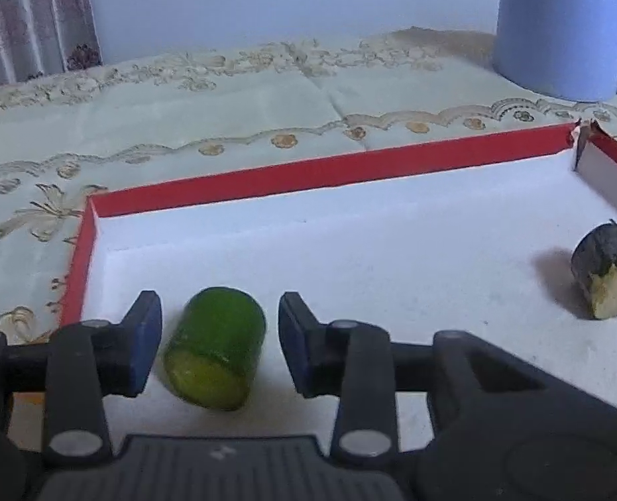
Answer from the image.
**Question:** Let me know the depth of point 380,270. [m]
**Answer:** That's 0.237 m.

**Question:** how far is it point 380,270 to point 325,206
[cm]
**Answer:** About 5.0 cm, straight-line.

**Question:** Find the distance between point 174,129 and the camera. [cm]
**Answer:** Maybe 36.7 cm.

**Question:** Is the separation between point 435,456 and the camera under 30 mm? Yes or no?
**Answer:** No

